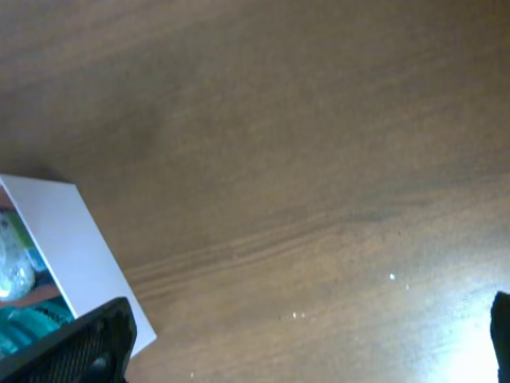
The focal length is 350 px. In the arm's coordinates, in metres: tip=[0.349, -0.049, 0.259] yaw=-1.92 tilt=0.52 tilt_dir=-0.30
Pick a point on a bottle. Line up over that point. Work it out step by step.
Bottle: at (6, 329)
Where the gripper would land: (308, 248)
Error right in the image ≈ -0.215 m
Error up in the image ≈ -0.050 m
Image right, in the arm's axes = (cos(yaw), sin(yaw)) = (cos(-1.92), sin(-1.92)) = (-0.342, -0.940)
Image up, in the arm's axes = (-sin(yaw), cos(yaw)) = (0.940, -0.342)
Move = error right × image right + error up × image up = -0.215 × (-0.342, -0.940) + (-0.050) × (0.940, -0.342) = (0.027, 0.219) m
New position = tip + move = (0.349, -0.049) + (0.027, 0.219) = (0.376, 0.170) m
Length of the move = √(0.027² + 0.219²) = 0.221 m
Lined up before the move (within 0.02 m)? 0.221 ≥ 0.02, so no
